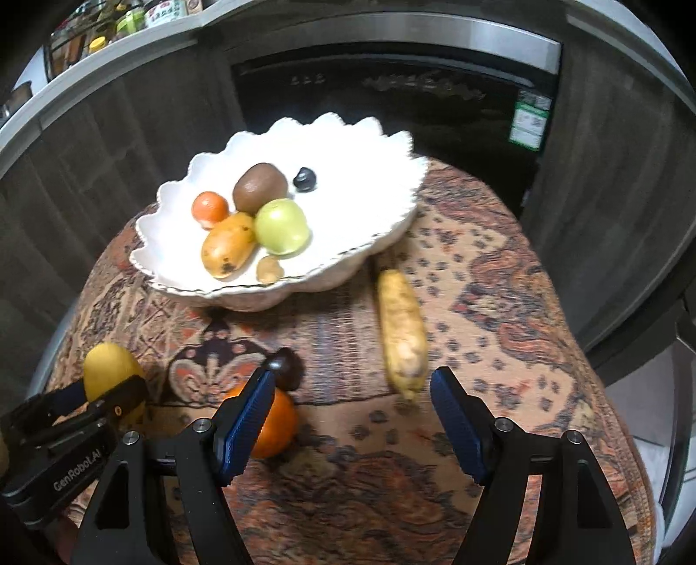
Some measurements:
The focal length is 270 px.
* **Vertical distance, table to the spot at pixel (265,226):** 4 cm
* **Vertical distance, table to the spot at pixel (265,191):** 4 cm
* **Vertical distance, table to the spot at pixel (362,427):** 0 cm
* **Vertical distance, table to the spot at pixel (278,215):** 5 cm
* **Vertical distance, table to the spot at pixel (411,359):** 2 cm
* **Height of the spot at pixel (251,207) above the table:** 3 cm
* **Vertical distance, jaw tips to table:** 4 cm
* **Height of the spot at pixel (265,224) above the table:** 4 cm
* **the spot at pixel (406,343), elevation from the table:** 2 cm
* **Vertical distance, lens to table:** 17 cm
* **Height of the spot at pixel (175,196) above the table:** 5 cm
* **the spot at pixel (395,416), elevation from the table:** 0 cm
